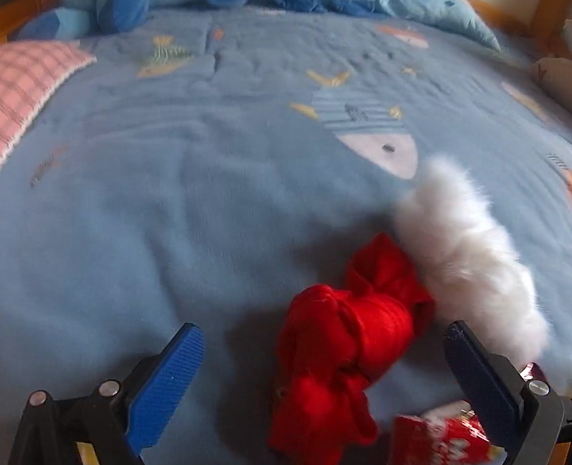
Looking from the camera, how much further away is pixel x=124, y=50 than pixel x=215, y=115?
154 millimetres

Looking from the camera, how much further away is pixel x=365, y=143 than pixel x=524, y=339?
136 millimetres

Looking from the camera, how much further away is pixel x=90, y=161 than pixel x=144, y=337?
82 millimetres

